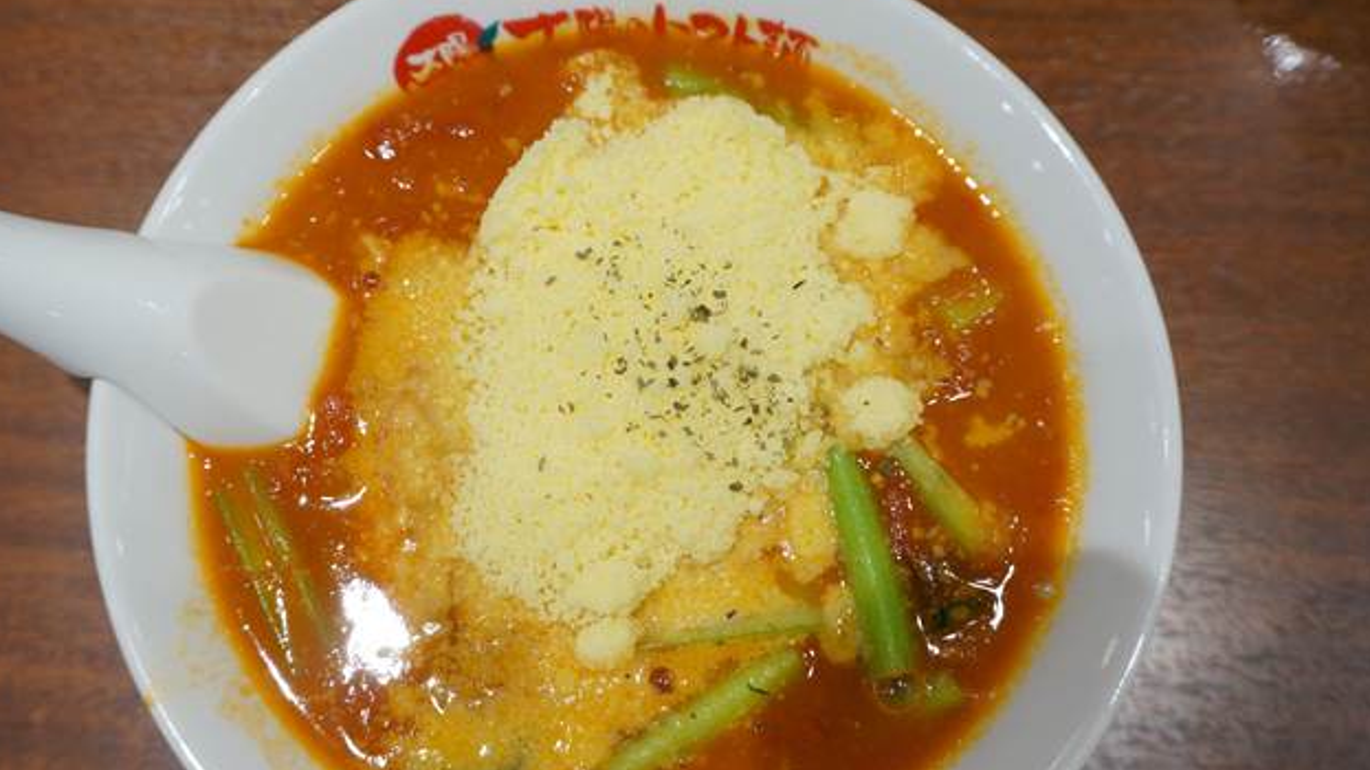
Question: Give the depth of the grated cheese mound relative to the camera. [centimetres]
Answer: Close to 23.1 centimeters.

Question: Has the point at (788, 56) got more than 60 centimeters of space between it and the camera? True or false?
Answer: false

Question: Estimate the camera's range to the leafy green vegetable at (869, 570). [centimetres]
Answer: Close to 23.2 centimeters.

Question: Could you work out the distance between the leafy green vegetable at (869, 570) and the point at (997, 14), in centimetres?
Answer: About 12.8 centimeters.

